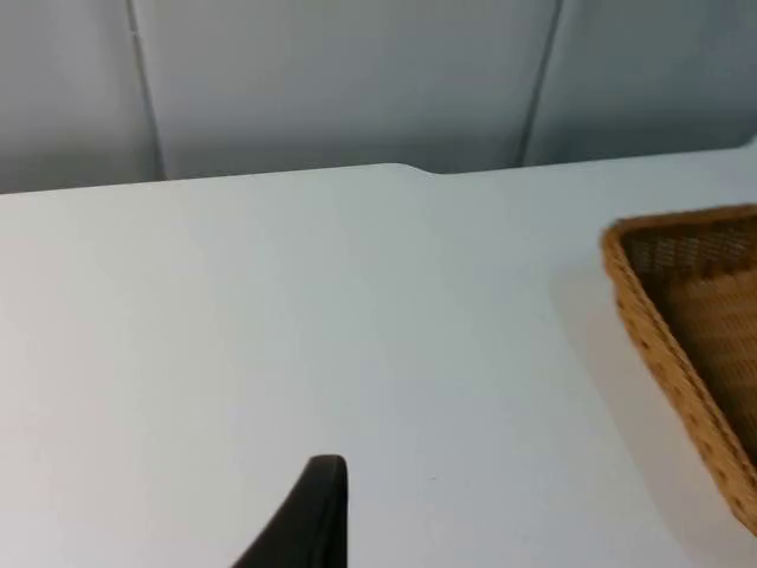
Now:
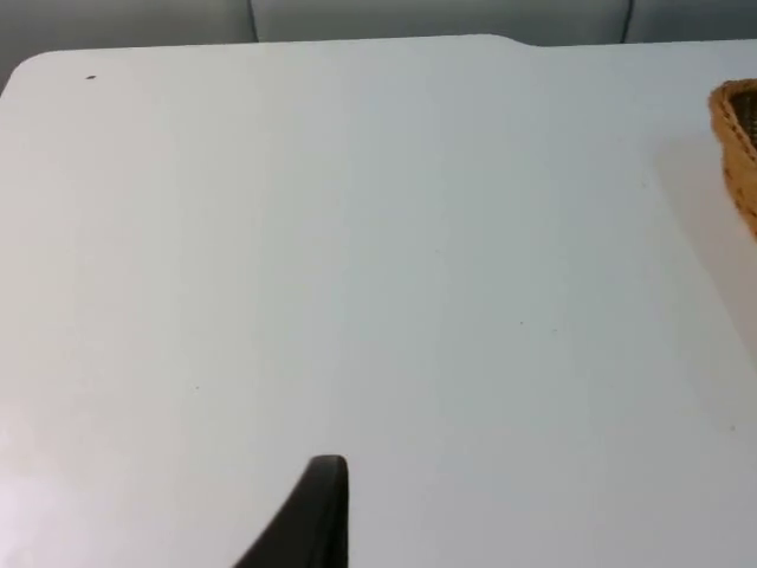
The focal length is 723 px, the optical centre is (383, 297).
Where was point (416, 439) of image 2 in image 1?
out of view
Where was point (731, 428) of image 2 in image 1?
out of view
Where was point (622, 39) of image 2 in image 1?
[518, 158]
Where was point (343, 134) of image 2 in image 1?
[255, 283]
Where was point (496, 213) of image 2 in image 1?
[411, 363]
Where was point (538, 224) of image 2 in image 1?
[452, 372]
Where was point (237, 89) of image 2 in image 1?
[143, 238]
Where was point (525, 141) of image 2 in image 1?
[434, 280]
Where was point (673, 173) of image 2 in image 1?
[574, 307]
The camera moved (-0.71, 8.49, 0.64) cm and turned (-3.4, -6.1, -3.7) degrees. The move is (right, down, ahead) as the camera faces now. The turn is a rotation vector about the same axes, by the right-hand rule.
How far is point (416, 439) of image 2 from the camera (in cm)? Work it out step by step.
Match in image 1: out of view, so can't triangulate
Depth ≈ 41.8 cm
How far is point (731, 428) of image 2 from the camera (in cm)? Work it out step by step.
Match in image 1: out of view, so can't triangulate
Depth ≈ 43.0 cm
